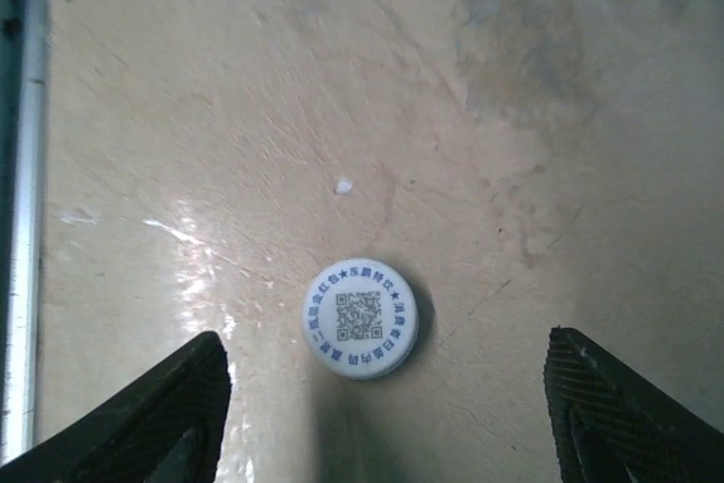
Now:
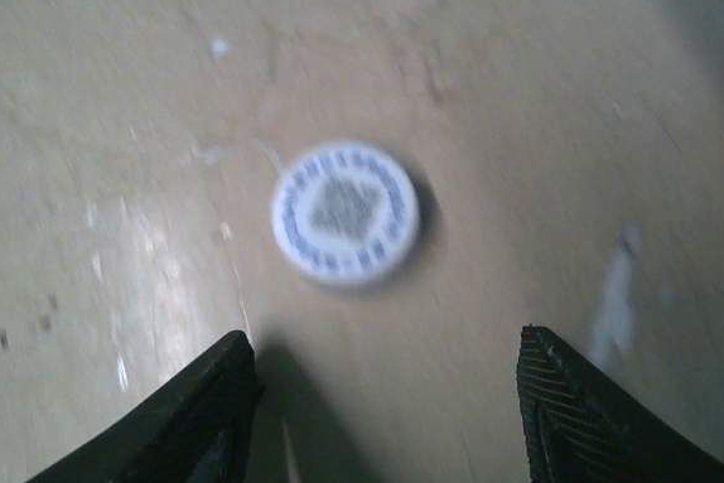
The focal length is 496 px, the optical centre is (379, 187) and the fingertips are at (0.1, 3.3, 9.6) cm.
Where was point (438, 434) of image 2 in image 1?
out of view
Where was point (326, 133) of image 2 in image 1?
[430, 278]
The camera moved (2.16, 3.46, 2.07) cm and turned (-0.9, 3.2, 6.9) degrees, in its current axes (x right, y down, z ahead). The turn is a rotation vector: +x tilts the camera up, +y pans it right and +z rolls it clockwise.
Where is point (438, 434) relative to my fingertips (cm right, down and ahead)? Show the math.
In image 1: out of view, so can't triangulate
Estimated depth ≈ 9.4 cm
Right of the camera = (x − centre x) × depth / focal length = (438 − 379) × 9.4 / 496 = 1.1 cm
Down from the camera = (y − centre y) × depth / focal length = (434 − 187) × 9.4 / 496 = 4.7 cm
From the fingertips = (right, down, depth) − fingertips = (1.1, 4.7, 9.4) − (0.1, 3.3, 9.6) = (1.0, 1.4, -0.2) cm
If I closed now, would that point be between the fingertips? maybe
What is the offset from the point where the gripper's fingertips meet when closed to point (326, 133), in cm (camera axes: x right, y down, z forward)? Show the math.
In image 1: (430, 278)
Lens distortion: small
Corrected for the turn = (430, 278) rotated by (0.9, -3.2, -6.9) degrees = (412, 265)
Parallax in y = 265 − 133 = 132 px
Pixels from centre = 265 − 187 = 78 px
Depth = (focal length × move down − pixels from centre × move ahead) / parallax = (496 × 3.46 − 78 × 2.07) / 132 = (1716.16 − 161.46) / 132 = 1554.7 / 132 = 11.8 cm
Right of the camera = (x − centre x) × depth / focal length = (326 − 379) × 11.8 / 496 = -1.3 cm
Down from the camera = (y − centre y) × depth / focal length = (133 − 187) × 11.8 / 496 = -1.3 cm
From the fingertips = (right, down, depth) − fingertips = (-1.3, -1.3, 11.8) − (0.1, 3.3, 9.6) = (-1.4, -4.6, 2.2) cm
If I closed now, would that point be between the fingertips? no
